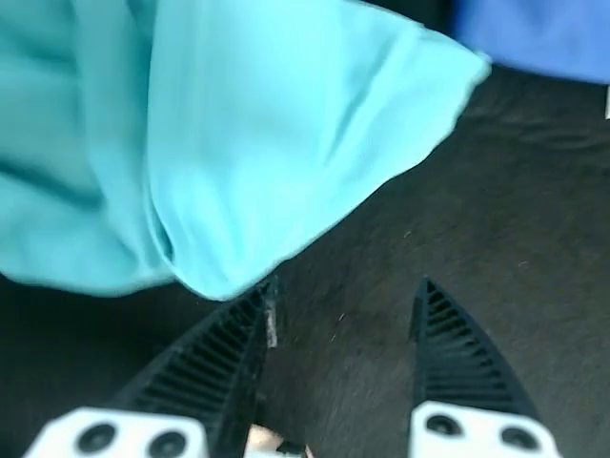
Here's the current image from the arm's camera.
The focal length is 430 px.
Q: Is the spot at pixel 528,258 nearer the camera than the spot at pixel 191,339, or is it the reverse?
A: spot at pixel 191,339
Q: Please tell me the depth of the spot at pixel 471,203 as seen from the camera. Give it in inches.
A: 9.5
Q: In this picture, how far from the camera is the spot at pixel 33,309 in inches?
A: 9.7
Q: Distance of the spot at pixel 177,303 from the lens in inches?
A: 9.8
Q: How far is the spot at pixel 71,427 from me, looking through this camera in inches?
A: 2.9
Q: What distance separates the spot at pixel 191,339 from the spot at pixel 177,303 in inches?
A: 6.1
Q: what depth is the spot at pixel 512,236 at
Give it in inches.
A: 9.7
